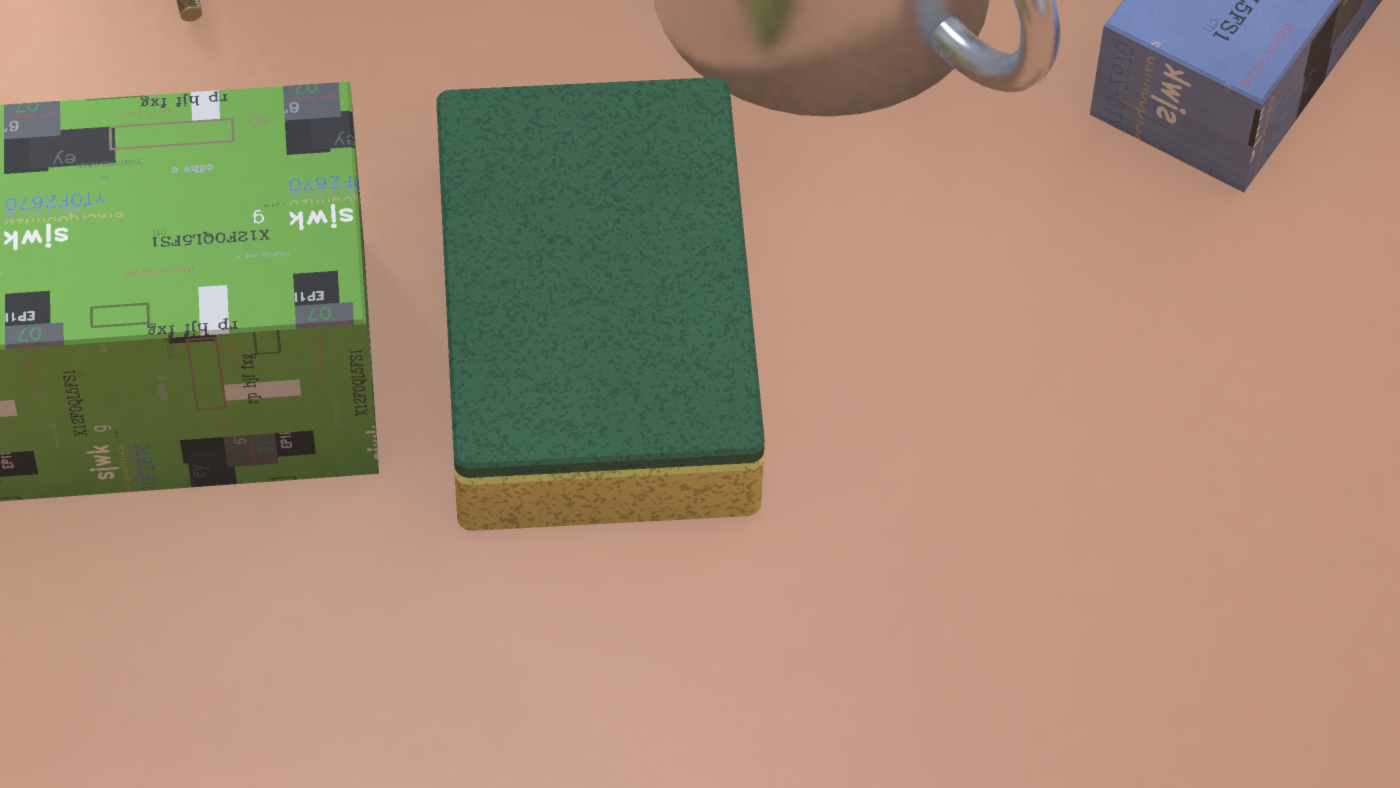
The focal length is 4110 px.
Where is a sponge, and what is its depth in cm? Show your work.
Location: (598, 305)
Opposite edges: (446, 311), (749, 295)
Apparent size = √((749 − 446)² + (311 − 295)²) = 303 px
Physical size ≈ 7.4 cm
Distance from the camera = focal length × physical size ÷ apparent size = 4110 × 7.4 ÷ 303 = 100.4 cm
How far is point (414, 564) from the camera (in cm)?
99.2
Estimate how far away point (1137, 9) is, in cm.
104.3
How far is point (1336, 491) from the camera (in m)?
1.01
